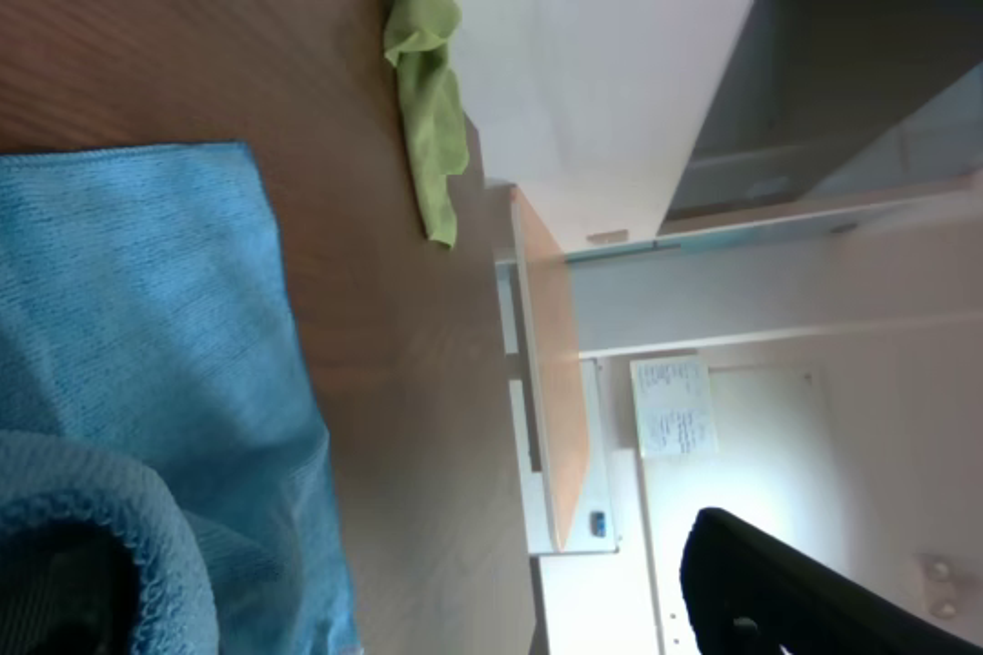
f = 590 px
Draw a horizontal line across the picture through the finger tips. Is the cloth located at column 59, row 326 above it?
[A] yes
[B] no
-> A
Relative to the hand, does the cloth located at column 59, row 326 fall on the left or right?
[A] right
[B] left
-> B
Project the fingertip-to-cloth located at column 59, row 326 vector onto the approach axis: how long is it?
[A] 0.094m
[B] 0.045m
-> A
